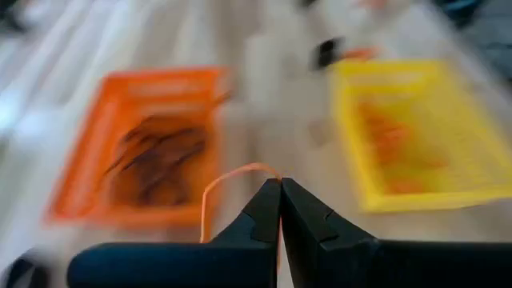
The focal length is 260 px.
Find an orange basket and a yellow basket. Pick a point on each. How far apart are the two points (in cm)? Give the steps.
Orange basket: at (164, 101), depth: about 27.6 cm
Yellow basket: at (413, 90), depth: about 28.9 cm
Difference across the image: about 27.5 cm
Depth difference = 28.9 - 27.6 = 1.3 cm
Straight-line distance = sqrt(difference across the image^2 + depth difference^2) = sqrt(27.5^2 + 1.3^2) = 27.5 cm
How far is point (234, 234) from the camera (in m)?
0.061
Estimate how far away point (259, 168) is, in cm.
25.3
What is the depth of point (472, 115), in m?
0.230
